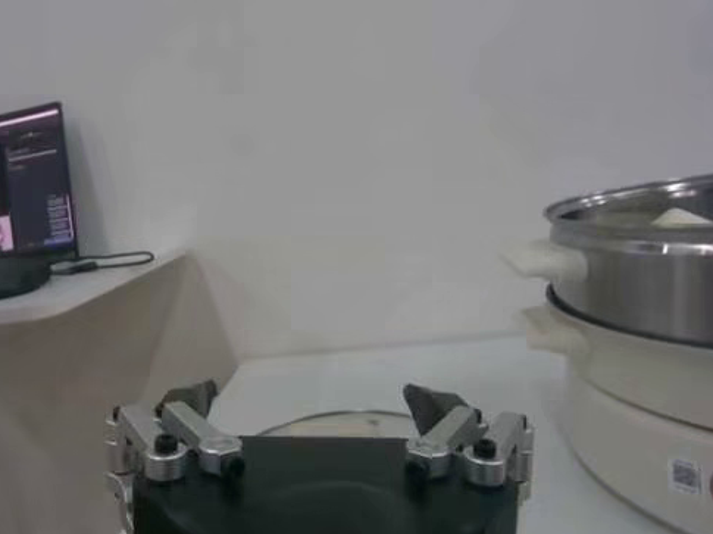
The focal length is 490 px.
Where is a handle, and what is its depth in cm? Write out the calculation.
Pixel: (541, 259)
Edge pixels: (505, 253), (587, 268)
Apparent size = sqrt((587 - 505)**2 + (268 - 253)**2) = 83 px
Actual size ~ 6.3 cm
Distance from the camera = focal length * actual size / apparent size = 490 * 6.3 / 83 = 37.2 cm
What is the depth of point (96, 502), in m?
0.959
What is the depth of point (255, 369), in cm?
75.6
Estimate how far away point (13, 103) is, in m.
0.819
